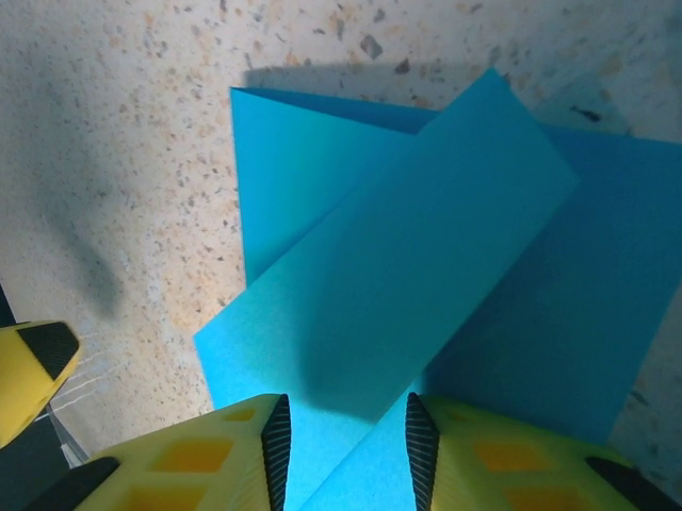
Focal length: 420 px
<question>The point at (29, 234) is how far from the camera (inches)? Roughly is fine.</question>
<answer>I'd say 13 inches.</answer>
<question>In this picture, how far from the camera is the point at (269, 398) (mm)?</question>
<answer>It's 85 millimetres away.</answer>
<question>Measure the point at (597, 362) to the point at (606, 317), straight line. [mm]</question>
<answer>Estimated: 8 millimetres.</answer>
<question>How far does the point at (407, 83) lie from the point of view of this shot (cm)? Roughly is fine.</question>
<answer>Close to 7 centimetres.</answer>
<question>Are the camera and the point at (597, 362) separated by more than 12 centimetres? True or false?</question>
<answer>False.</answer>
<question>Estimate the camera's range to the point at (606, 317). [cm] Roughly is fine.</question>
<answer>Maybe 6 centimetres.</answer>
